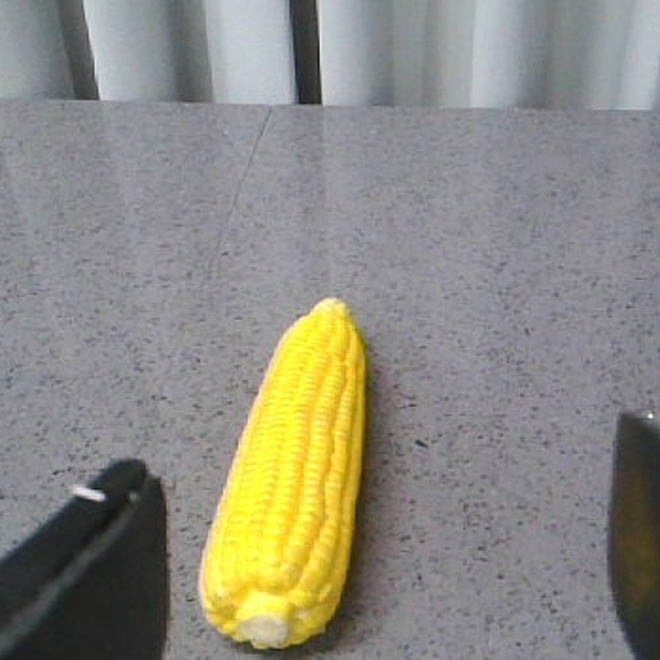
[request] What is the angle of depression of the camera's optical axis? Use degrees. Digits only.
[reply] 38
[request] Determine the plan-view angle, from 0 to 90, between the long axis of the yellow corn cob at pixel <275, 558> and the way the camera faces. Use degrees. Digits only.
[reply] 11
